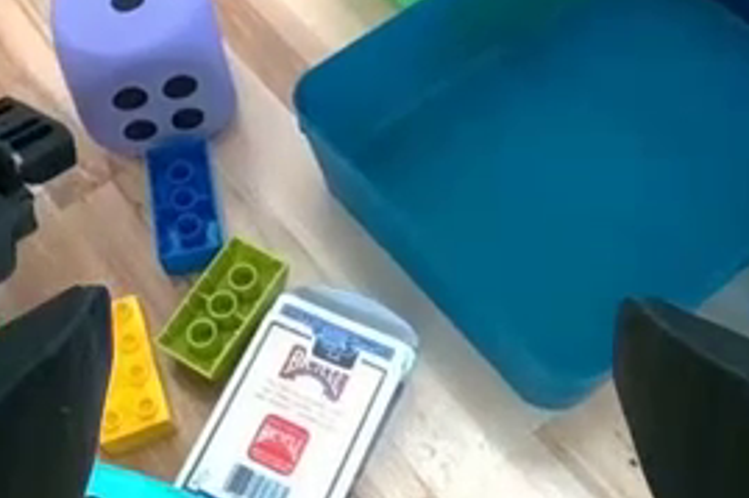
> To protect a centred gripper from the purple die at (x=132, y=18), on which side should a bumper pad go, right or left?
Left
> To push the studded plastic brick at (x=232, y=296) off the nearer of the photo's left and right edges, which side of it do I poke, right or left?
Right
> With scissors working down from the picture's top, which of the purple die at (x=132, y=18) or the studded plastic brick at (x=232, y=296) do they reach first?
The purple die
